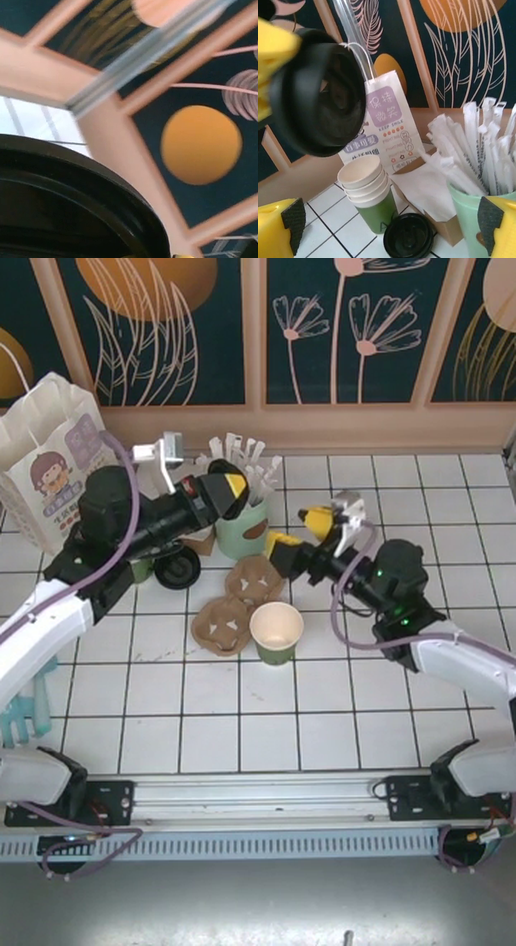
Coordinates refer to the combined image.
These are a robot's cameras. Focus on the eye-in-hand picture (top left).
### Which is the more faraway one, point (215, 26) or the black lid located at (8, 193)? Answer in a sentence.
Out of point (215, 26) and the black lid located at (8, 193), the one further from the camera is point (215, 26).

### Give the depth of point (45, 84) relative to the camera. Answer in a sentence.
From the look of it, point (45, 84) is 779 millimetres from the camera.

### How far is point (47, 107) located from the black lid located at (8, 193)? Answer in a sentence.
The distance from point (47, 107) to the black lid located at (8, 193) is 702 millimetres.

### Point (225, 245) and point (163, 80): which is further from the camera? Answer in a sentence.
Between point (225, 245) and point (163, 80), the greater distance from the camera belongs to point (163, 80).

